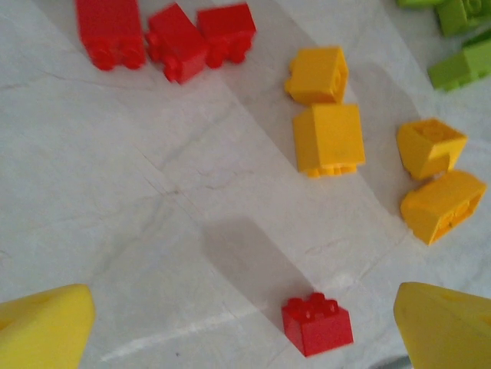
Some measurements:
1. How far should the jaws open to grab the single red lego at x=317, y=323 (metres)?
About 0.042 metres
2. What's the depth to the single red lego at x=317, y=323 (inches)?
About 6.8 inches
